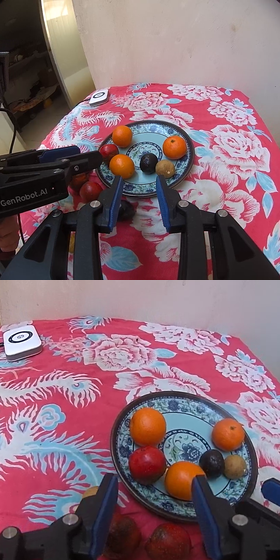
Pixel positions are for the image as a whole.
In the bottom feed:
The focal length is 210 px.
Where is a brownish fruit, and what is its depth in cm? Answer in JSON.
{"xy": [234, 466], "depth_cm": 17.8}
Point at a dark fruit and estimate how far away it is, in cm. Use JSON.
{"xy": [211, 462], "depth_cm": 17.6}
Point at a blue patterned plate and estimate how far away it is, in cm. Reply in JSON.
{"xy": [186, 509], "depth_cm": 16.1}
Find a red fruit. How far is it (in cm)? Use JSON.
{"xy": [146, 464], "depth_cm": 15.6}
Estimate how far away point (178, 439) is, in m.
0.212
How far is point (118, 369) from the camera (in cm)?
28.0
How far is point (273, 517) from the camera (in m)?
0.103
